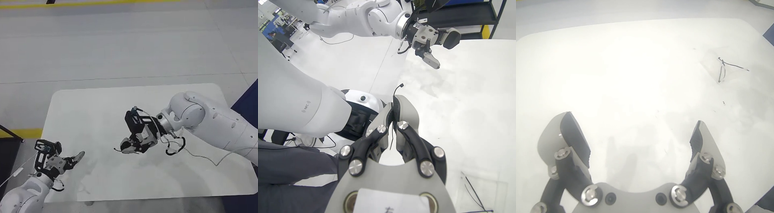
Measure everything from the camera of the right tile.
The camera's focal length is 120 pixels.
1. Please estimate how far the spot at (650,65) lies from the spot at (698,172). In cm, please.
31.8 cm
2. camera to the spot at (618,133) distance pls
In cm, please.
23.3 cm
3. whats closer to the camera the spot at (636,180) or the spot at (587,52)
the spot at (636,180)
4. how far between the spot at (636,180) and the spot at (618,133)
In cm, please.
9.1 cm
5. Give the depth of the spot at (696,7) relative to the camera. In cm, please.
223.1 cm
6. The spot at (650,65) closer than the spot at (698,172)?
no
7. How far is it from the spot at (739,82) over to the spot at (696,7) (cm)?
261.6 cm
